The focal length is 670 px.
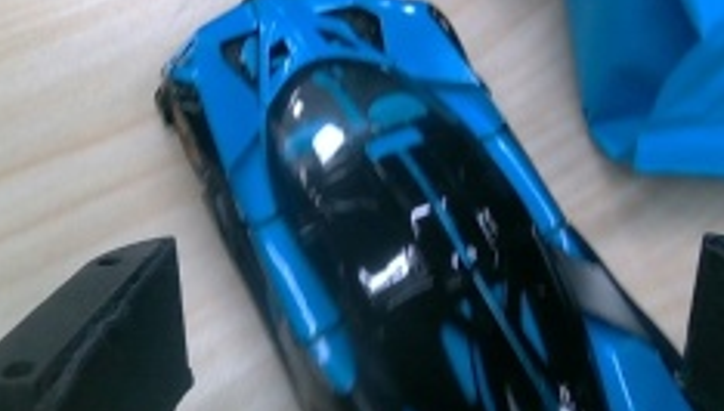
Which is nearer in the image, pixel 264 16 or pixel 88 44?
pixel 264 16

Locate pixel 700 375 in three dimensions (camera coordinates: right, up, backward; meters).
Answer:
(0.046, -0.023, -0.090)

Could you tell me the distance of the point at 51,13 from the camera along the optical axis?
0.578 ft

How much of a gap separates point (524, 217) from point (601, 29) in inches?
2.91

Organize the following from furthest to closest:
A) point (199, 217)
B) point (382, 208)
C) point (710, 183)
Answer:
point (710, 183)
point (199, 217)
point (382, 208)

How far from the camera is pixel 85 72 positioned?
16.9cm

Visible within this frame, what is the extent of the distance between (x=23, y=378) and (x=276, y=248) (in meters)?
0.07

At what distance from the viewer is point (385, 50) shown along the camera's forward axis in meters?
0.14

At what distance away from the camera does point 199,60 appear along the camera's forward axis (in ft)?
0.47

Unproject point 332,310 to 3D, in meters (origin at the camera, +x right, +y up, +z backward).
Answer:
(-0.005, -0.019, -0.121)

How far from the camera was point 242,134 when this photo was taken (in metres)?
0.14

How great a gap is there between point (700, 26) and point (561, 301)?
67mm

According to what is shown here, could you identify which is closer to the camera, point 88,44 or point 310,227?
point 310,227

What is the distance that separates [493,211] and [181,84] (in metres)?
0.07

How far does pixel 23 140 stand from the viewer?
158 millimetres

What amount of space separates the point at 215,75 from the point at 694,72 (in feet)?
0.33

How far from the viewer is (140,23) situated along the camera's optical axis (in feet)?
0.59

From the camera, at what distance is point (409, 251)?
0.348 feet

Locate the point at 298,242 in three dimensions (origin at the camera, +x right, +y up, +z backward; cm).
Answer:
(-1.2, -0.7, -12.7)

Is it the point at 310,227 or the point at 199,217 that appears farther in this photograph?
the point at 199,217

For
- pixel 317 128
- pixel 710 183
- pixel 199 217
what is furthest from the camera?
pixel 710 183

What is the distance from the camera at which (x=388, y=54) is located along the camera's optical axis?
136mm
